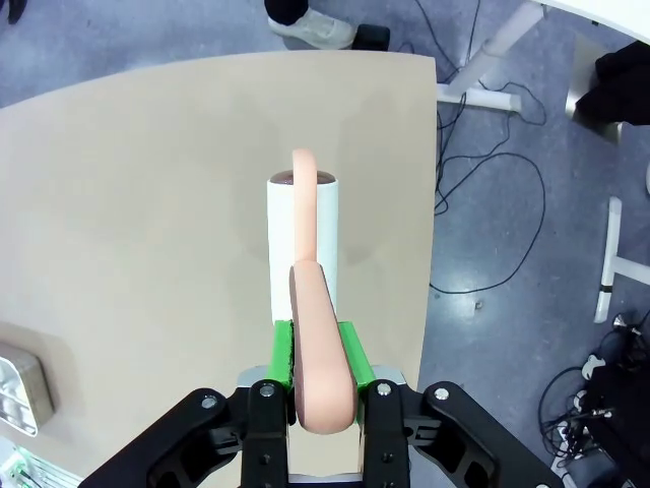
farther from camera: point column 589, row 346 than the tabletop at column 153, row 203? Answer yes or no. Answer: yes
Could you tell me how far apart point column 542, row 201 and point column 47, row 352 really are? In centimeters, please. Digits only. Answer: 153.4
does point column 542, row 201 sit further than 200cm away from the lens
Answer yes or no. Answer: no
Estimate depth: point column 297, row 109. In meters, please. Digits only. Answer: 0.334
